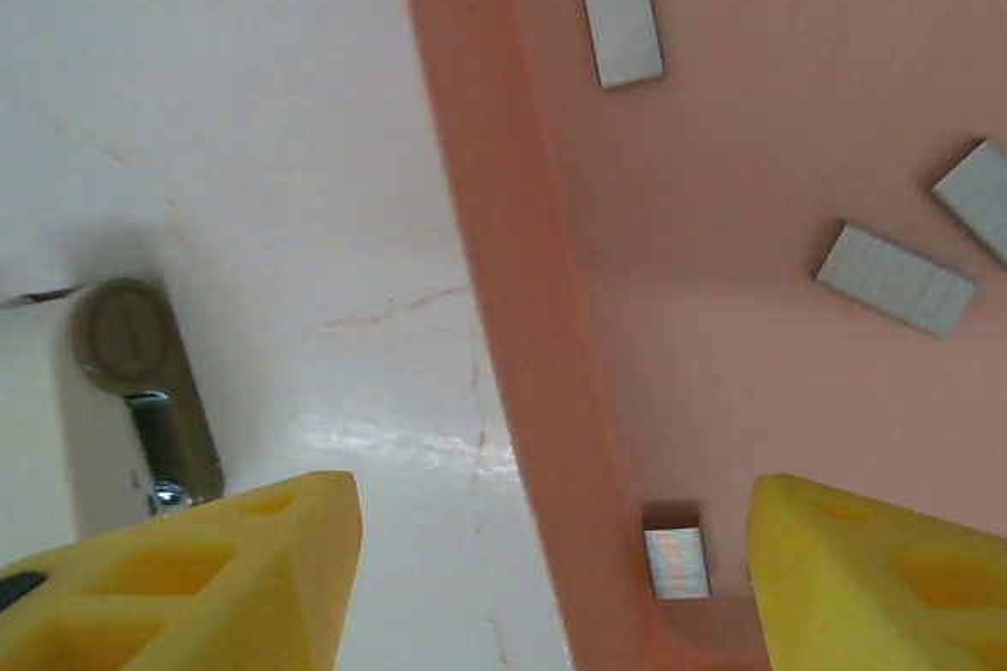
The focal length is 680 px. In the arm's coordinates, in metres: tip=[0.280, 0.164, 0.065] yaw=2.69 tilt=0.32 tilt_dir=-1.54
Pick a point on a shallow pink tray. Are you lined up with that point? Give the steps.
Shallow pink tray: pixel (514, 367)
Spot straight below the gripper: (571, 443)
Error right in the picture ≈ -0.008 m
Error up in the picture ≈ 0.016 m
Picture right, in the arm's axes = (cos(yaw), sin(yaw)) = (cos(2.69), sin(2.69)) = (-0.900, 0.436)
Picture up, in the arm's axes = (-sin(yaw), cos(yaw)) = (-0.436, -0.900)
Move = error right · picture right + error up · picture up = -0.008 · (-0.900, 0.436) + 0.016 · (-0.436, -0.900) = (0.000, -0.018) m
Target = tip + move = (0.280, 0.164) + (0.000, -0.018) = (0.280, 0.146) m
Length of the move = √(0.000² + (-0.018)²) = 0.018 m
Lined up (within 0.02 m)? 0.018 < 0.02, so yes
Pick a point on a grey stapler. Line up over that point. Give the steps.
Grey stapler: pixel (146, 384)
Spot straight below the gripper: (571, 443)
Error right in the picture ≈ -0.099 m
Error up in the picture ≈ -0.005 m (measured in the arm's xy plane; from this camera angle, the point appears above the landing spot)
Picture right, in the arm's axes = (cos(yaw), sin(yaw)) = (cos(2.69), sin(2.69)) = (-0.900, 0.436)
Picture up, in the arm's axes = (-sin(yaw), cos(yaw)) = (-0.436, -0.900)
Move = error right · picture right + error up · picture up = -0.099 · (-0.900, 0.436) + (-0.005) · (-0.436, -0.900) = (0.091, -0.039) m
Target = tip + move = (0.280, 0.164) + (0.091, -0.039) = (0.371, 0.125) m
Length of the move = √(0.091² + (-0.039)²) = 0.099 m
Already lined up (within 0.02 m)? 0.099 ≥ 0.02, so no
